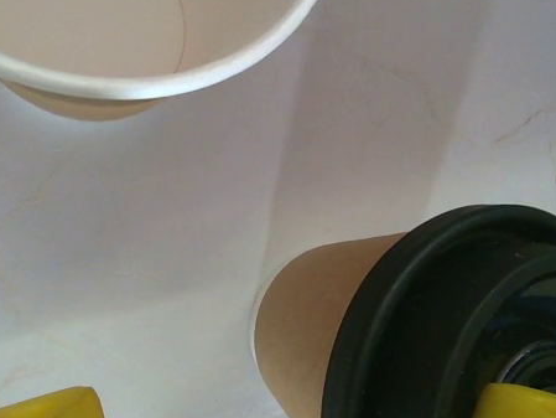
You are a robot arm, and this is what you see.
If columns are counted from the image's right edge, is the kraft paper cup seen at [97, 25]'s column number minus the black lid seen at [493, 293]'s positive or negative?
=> positive
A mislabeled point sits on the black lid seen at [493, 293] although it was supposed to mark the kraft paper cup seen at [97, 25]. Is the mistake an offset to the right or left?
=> right
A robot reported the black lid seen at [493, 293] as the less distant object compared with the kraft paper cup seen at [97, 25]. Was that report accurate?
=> yes
